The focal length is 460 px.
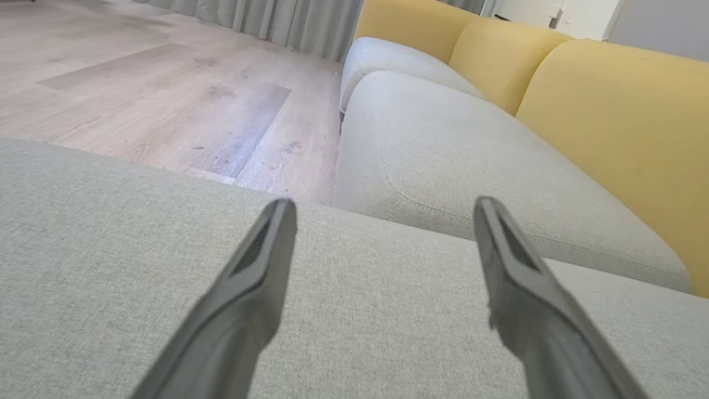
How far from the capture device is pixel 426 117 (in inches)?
39.64

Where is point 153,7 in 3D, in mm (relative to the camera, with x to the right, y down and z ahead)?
(-1475, -1416, 3350)

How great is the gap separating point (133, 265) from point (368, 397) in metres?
0.164

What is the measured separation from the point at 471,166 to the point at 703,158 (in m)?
0.454

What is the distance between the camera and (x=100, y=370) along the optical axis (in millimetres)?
219

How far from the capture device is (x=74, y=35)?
2.092m

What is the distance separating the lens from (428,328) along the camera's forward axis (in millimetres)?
307

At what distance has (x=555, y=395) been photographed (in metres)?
0.067

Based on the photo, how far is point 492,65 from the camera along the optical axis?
1969mm

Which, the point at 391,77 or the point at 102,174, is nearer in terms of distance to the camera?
the point at 102,174

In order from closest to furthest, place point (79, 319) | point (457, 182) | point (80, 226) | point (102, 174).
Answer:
point (79, 319) → point (80, 226) → point (102, 174) → point (457, 182)

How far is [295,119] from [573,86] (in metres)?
1.087

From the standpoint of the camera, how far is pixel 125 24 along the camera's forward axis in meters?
2.573

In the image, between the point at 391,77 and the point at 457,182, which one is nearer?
the point at 457,182

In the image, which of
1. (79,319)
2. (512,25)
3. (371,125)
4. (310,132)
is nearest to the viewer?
(79,319)

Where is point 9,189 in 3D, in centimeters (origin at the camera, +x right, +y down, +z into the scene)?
(-25.0, -0.8, 33.9)

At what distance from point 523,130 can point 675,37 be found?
655 mm

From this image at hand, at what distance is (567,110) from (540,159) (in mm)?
489

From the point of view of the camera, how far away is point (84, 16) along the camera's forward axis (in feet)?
8.121

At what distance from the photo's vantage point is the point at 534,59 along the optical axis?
1.645m

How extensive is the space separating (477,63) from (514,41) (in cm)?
35.3

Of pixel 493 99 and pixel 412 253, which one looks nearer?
pixel 412 253

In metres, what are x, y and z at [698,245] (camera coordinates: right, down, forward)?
(0.605, 0.081, 0.760)
